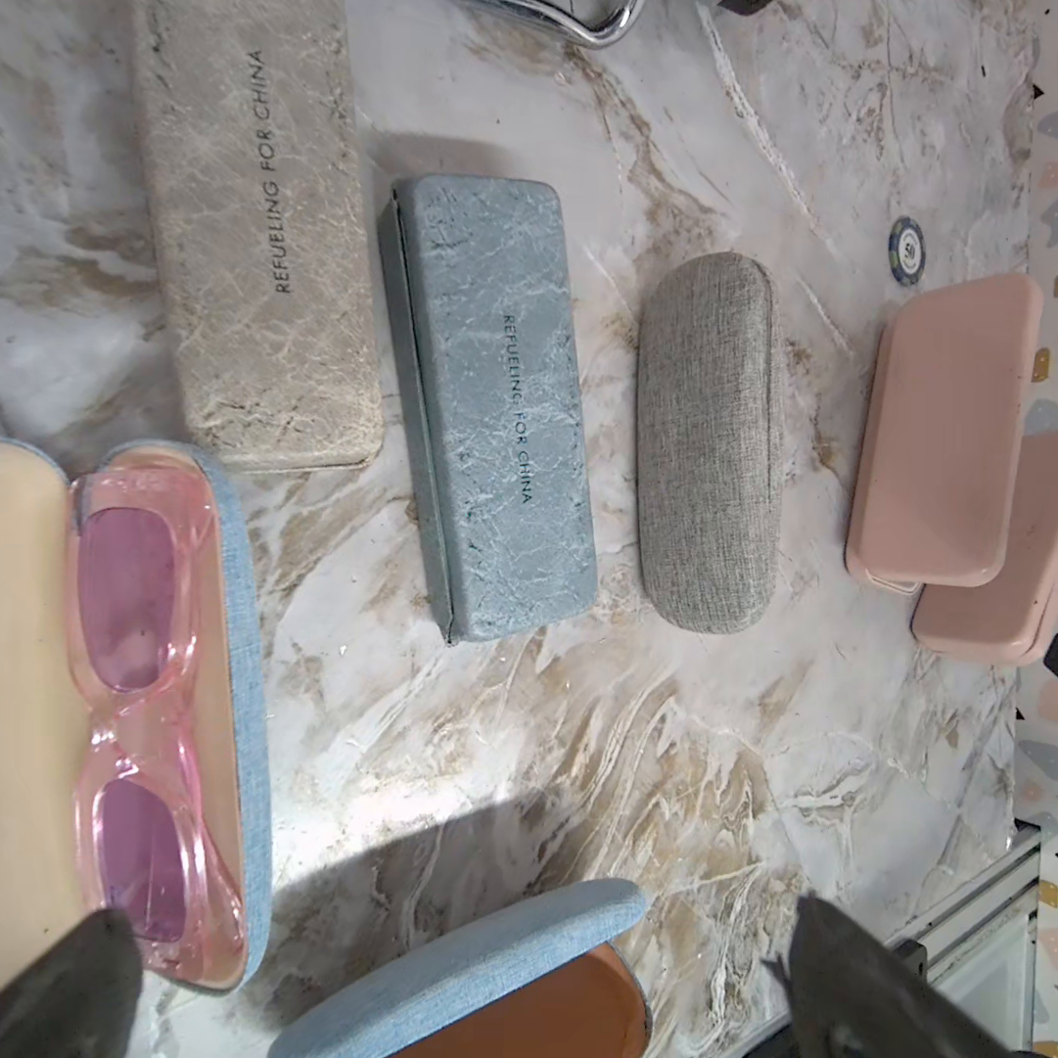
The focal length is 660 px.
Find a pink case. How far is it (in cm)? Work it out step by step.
Location: (933, 497)
Opposite edges: (921, 582), (965, 283)
Size in the image = √((965 − 921)² + (582 − 283)²) = 302 px
Real size ≈ 15.9 cm
Distance from the camera = focal length × real size / size in the image = 660 × 15.9 / 302 = 34.7 cm
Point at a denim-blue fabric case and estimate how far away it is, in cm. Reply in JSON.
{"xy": [488, 958], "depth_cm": 24.1}
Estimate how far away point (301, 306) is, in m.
0.210
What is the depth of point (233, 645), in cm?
18.5
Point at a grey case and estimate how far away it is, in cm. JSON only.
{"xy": [476, 268], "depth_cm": 23.6}
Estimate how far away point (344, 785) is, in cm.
26.0
